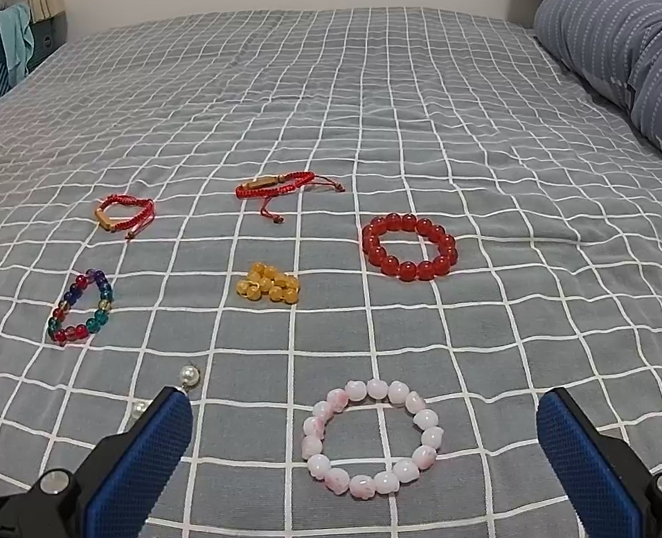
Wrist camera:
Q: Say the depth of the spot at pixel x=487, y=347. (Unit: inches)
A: 9.8 inches
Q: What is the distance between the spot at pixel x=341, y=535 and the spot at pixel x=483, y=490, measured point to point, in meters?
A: 0.072 meters
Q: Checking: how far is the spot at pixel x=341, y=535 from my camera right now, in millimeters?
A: 166 millimeters
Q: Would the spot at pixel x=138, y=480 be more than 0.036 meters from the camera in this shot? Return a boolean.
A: true
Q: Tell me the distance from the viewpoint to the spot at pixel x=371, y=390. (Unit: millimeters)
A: 225 millimeters
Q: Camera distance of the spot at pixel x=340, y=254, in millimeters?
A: 320 millimeters
